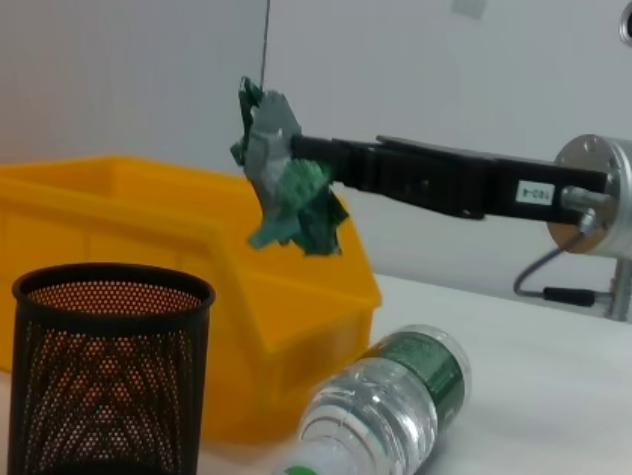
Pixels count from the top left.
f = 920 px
distance from camera to pixel (95, 252) = 49.9 cm
distance from camera to the bottle seen at (370, 442) = 41.2 cm
distance from camera to pixel (89, 147) = 67.8 cm
distance from camera to pixel (534, 196) = 35.9 cm
distance from camera to pixel (403, 338) = 49.9 cm
